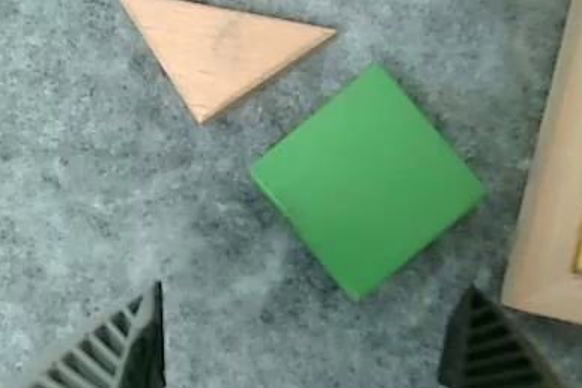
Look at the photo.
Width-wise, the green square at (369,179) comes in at 3.5 cm.
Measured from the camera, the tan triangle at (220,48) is 14.6 cm away.
